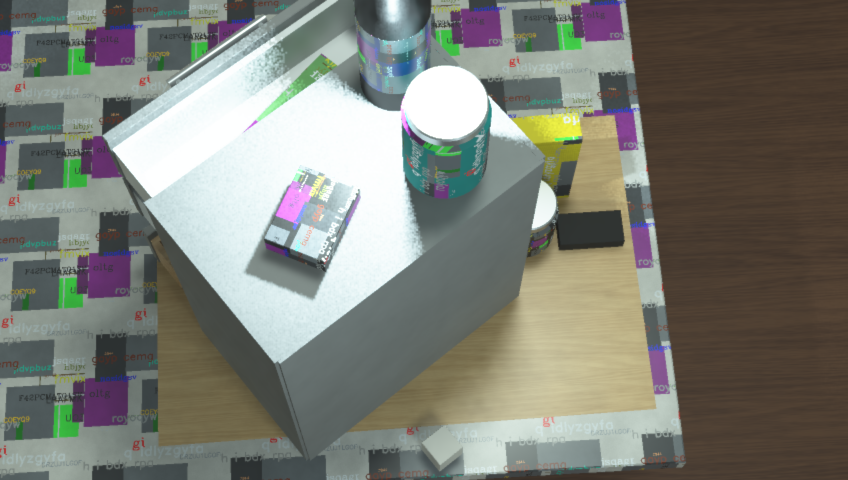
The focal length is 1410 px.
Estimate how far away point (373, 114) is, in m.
1.512
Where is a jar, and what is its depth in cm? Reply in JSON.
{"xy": [445, 132], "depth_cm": 135.1}
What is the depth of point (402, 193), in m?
1.477
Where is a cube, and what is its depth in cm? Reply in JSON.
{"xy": [441, 448], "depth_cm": 176.9}
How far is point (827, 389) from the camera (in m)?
2.661
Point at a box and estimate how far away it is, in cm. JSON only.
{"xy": [312, 218], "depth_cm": 143.5}
